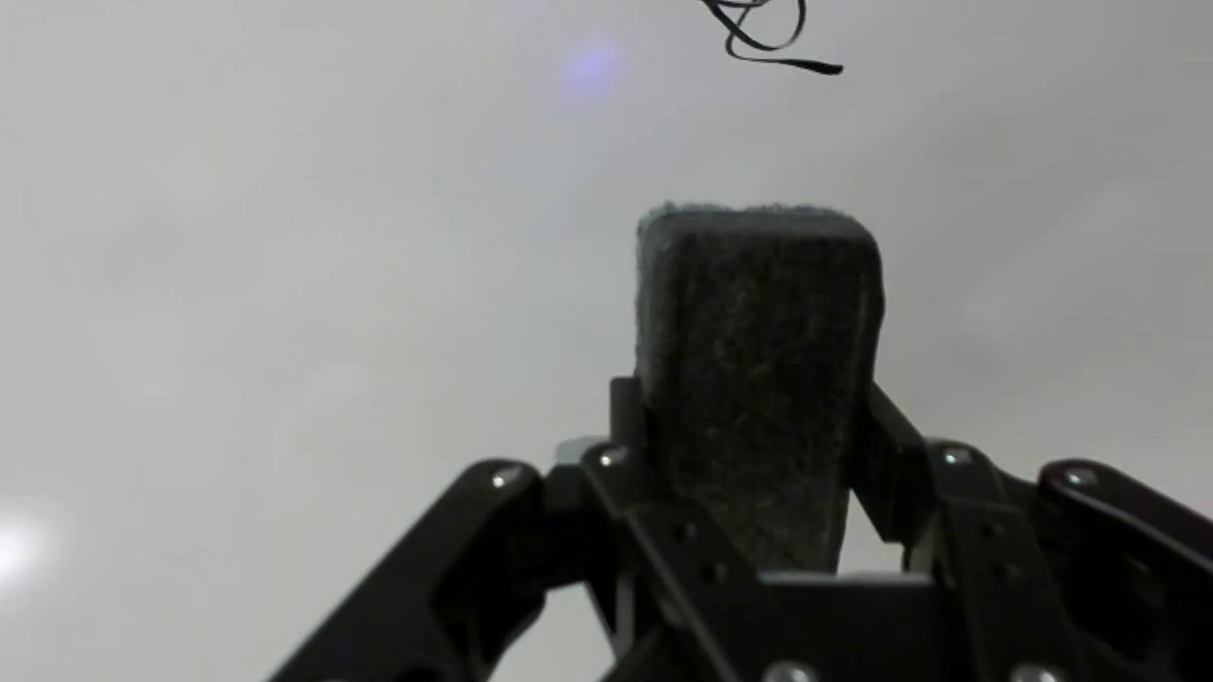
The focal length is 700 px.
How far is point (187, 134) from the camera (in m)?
0.307
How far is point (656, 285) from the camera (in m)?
0.139
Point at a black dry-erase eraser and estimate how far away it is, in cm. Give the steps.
Position in the image: (759, 332)
Opposite edges: (638, 384), (867, 390)
Size in pixels = sqrt((867 - 638)**2 + (390 - 384)**2) = 229 px
Real size ~ 4.8 cm
Distance from the camera = focal length * real size / size in pixels = 700 * 4.8 / 229 = 14.7 cm
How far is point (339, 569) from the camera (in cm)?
32.8
